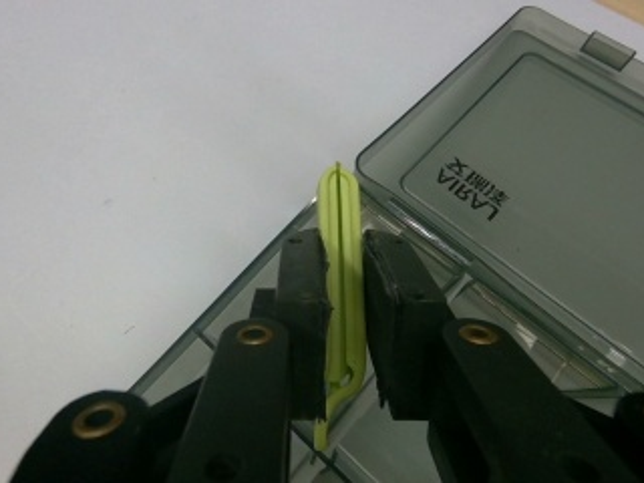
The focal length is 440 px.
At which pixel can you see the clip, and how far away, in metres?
(341,250), 0.094 metres

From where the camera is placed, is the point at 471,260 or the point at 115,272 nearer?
the point at 471,260

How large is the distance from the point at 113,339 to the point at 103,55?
140mm

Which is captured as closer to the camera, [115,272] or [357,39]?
[115,272]

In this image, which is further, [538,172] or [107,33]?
[107,33]

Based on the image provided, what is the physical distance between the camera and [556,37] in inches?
7.89

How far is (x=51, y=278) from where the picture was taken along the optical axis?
168mm

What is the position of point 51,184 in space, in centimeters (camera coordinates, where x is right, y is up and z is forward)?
(-11.7, 2.5, 18.3)

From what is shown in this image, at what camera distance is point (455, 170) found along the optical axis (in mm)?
171

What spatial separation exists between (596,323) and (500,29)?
0.131m

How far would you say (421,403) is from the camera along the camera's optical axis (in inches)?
3.03

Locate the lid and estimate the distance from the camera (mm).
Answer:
(574, 172), 177 mm

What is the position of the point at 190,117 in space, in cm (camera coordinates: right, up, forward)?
(-6.0, 5.6, 19.5)

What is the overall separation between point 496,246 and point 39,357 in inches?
6.78

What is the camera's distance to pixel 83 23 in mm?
216

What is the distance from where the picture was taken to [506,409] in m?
0.054

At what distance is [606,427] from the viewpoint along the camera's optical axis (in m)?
0.060

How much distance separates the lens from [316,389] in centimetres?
7.5

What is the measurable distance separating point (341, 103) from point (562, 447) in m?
0.173
